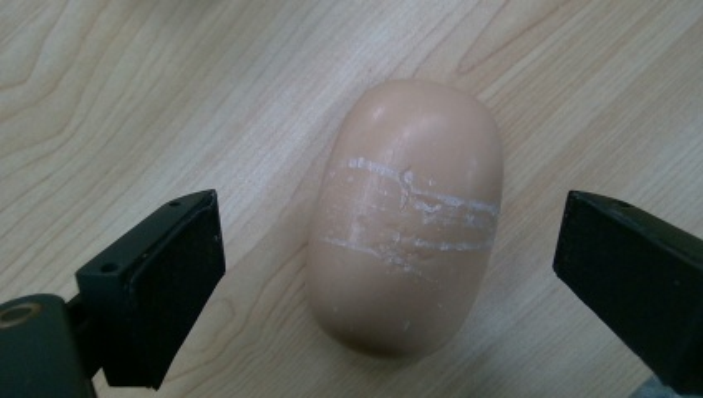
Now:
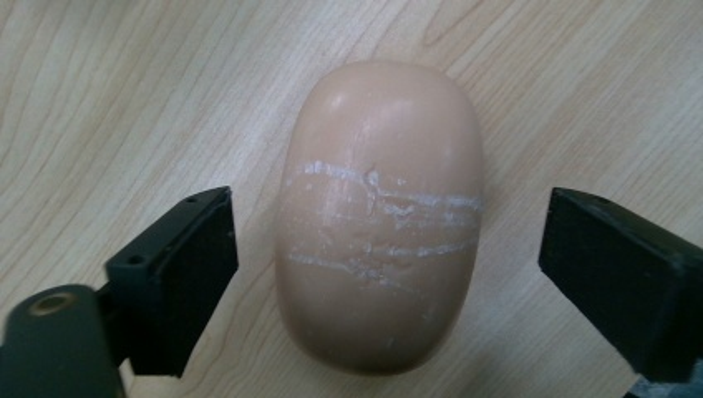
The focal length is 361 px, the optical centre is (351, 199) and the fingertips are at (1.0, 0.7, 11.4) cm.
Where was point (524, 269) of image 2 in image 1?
[530, 280]
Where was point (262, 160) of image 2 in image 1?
[304, 156]
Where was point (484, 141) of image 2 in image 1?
[505, 160]
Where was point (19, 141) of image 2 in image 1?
[92, 116]
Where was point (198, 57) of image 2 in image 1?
[259, 61]
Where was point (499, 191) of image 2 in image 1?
[513, 207]
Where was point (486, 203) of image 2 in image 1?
[501, 215]
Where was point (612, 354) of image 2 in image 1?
[606, 369]
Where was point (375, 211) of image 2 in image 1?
[407, 206]
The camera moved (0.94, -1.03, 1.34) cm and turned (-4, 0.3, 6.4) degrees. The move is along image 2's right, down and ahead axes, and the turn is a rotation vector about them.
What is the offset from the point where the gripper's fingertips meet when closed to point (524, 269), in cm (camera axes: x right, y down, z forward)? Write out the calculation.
Same point in image 1: (530, 280)
Lens distortion: small
With the camera's turn undone = (530, 280) rotated by (4, -0.3, -6.4) degrees = (532, 234)
Disparity in y = 234 - 269 = -35 px
Pixels from centre = 234 - 199 = 35 px
Depth = (focal length · move down - pixels from centre · move ahead) / disparity = (361 · (-1.03) - 35 · 1.34) / (-35) = (-371.83 - 46.9) / (-35) = -418.73 / (-35) = 12.0 cm
Right of the camera = (x - centre x) · depth / focal length = (524 - 351) · 12.0 / 361 = 5.8 cm
Down from the camera = (y - centre y) · depth / focal length = (269 - 199) · 12.0 / 361 = 2.3 cm
From the fingertips = (right, down, depth) - fingertips = (5.8, 2.3, 12.0) - (1.0, 0.7, 11.4) = (4.8, 1.6, 0.6) cm
Between the fingers? maybe
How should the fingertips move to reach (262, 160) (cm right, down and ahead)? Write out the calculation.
Same point in image 1: (304, 156)
Lens distortion: small
With the camera's turn undone = (304, 156) rotated by (4, -0.3, -6.4) degrees = (296, 136)
Disparity in x = 296 - 262 = 34 px
Pixels from centre = 296 - 351 = -55 px
Depth = (focal length · move right - pixels from centre · move ahead) / disparity = (361 · 0.94 - (-55) · 1.34) / 34 = (339.34 - (-73.7)) / 34 = 413.04 / 34 = 12.1 cm
Right of the camera = (x - centre x) · depth / focal length = (262 - 351) · 12.1 / 361 = -3.0 cm
Down from the camera = (y - centre y) · depth / focal length = (160 - 199) · 12.1 / 361 = -1.3 cm
From the fingertips = (right, down, depth) - fingertips = (-3.0, -1.3, 12.1) - (1.0, 0.7, 11.4) = (-4.0, -2.0, 0.7) cm
Between the fingers? maybe
